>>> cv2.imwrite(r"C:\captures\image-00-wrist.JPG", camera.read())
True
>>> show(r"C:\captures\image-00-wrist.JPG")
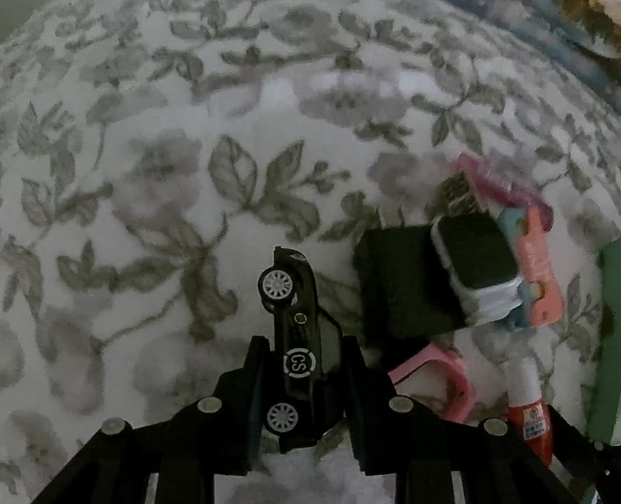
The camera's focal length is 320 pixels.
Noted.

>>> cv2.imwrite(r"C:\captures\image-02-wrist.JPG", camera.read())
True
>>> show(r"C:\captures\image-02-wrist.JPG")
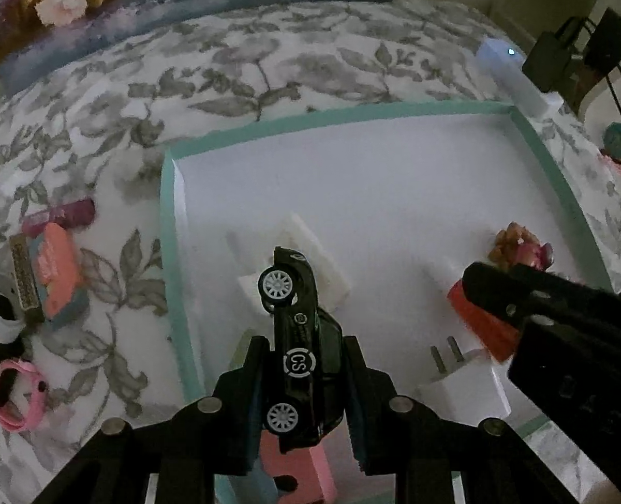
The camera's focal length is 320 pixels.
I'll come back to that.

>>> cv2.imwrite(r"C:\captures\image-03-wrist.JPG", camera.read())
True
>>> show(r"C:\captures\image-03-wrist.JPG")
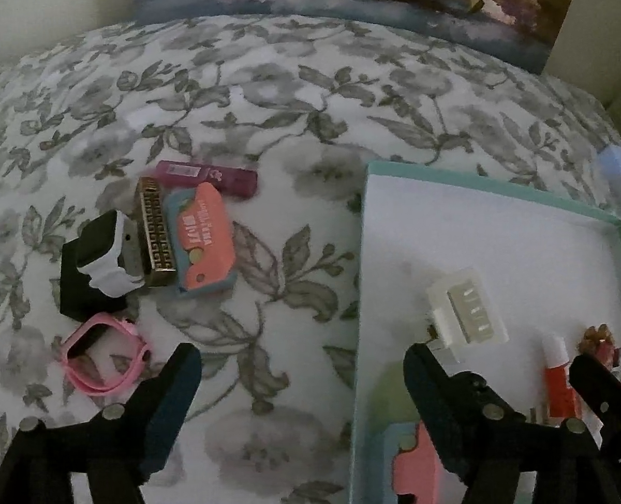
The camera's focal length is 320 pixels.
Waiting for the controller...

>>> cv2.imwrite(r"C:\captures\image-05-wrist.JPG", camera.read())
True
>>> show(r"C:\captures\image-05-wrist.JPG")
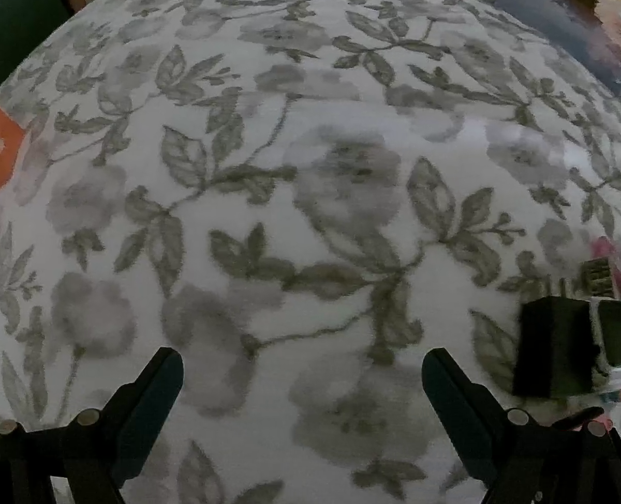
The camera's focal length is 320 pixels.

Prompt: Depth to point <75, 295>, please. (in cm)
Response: 14.9 cm

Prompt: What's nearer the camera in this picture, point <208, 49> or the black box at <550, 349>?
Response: The black box at <550, 349>

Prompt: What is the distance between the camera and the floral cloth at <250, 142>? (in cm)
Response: 17.7 cm

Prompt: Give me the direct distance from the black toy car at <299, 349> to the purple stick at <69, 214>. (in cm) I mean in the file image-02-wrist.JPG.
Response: 21.1 cm

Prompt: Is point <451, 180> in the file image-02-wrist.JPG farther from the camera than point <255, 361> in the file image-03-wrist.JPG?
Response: Yep

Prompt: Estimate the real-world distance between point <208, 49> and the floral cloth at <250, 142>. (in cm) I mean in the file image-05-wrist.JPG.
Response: 11.5 cm

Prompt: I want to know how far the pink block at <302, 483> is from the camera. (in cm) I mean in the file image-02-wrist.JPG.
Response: 12.6 cm

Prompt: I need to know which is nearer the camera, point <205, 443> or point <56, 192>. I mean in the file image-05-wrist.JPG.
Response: Point <205, 443>

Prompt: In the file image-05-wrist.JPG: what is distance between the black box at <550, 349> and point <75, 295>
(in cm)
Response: 25.5 cm

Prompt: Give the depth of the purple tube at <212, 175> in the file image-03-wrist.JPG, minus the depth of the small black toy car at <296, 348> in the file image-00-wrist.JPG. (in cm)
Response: 11.6 cm

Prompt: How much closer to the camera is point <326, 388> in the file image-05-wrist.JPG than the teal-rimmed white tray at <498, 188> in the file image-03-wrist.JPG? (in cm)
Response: 7.0 cm

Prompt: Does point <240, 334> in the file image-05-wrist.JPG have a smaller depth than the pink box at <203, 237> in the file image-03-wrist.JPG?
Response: Yep

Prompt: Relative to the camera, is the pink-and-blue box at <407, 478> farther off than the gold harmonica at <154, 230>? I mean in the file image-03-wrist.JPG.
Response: Nope

